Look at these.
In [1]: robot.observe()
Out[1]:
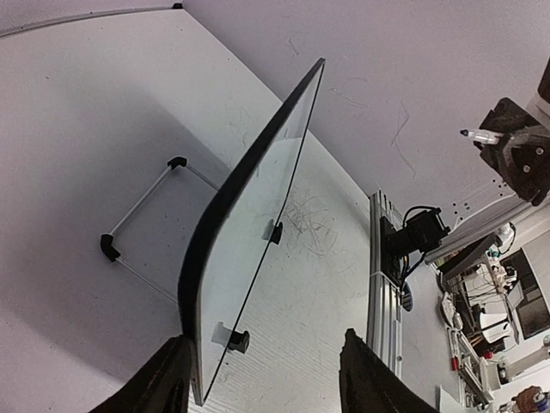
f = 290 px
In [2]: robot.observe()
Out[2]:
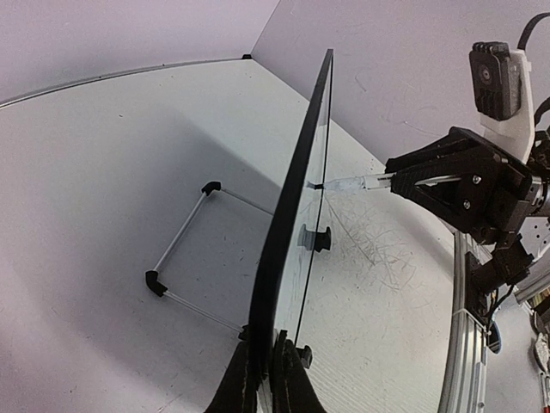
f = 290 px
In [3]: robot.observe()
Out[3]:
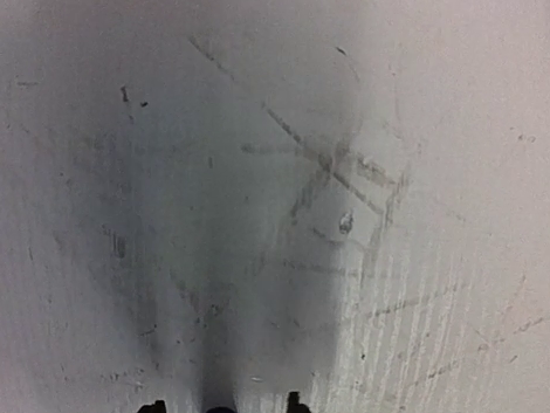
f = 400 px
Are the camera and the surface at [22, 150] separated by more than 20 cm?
no

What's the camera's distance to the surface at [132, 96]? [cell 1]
35.0 cm

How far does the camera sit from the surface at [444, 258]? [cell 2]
54.1 cm

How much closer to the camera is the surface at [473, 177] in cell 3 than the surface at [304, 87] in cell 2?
64.0 cm

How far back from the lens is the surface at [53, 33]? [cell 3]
8.7 cm

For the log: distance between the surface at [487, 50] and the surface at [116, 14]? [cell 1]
79.9 cm

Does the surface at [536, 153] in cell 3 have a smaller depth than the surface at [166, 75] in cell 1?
yes

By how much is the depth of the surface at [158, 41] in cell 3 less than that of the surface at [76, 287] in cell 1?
10.7 cm

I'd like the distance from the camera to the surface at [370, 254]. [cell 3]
10.7 cm

